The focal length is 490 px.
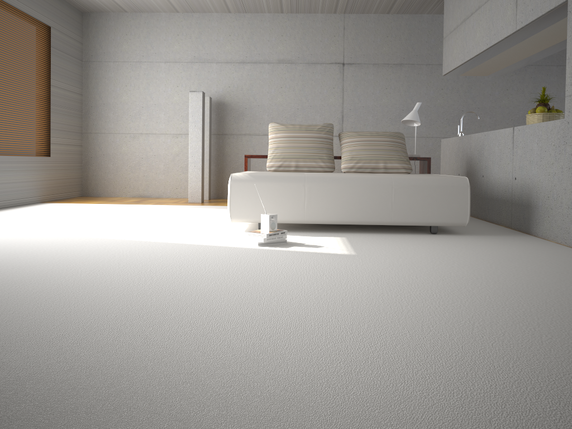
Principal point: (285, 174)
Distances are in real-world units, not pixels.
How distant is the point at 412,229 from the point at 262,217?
68.0 inches

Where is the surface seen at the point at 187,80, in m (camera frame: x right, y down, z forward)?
(-1.67, -1.61, 8.39)

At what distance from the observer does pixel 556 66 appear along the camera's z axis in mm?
8220

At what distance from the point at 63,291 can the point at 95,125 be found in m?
6.64

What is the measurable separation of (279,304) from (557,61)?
26.1 feet

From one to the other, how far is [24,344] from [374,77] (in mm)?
7389

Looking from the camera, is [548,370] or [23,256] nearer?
[548,370]

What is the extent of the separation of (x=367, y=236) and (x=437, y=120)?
4.63 m

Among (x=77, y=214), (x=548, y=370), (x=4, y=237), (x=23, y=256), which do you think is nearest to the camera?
(x=548, y=370)

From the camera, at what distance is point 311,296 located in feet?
7.56

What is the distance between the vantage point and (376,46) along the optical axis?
8.29 meters

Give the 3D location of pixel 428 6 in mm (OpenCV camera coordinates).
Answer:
(2266, -2678, 7871)

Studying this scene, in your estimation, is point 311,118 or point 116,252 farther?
point 311,118

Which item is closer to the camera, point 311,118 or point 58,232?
point 58,232

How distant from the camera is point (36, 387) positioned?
1.35 meters

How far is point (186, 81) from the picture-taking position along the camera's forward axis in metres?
8.39

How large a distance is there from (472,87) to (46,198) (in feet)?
22.8

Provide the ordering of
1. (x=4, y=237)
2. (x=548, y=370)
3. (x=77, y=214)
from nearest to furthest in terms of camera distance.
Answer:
(x=548, y=370) < (x=4, y=237) < (x=77, y=214)

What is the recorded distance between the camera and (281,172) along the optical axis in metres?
5.50

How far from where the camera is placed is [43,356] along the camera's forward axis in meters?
1.56

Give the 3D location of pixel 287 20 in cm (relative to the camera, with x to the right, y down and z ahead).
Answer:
(2, -261, 832)

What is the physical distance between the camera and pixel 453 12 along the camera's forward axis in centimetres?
691

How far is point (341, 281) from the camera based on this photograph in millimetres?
2606
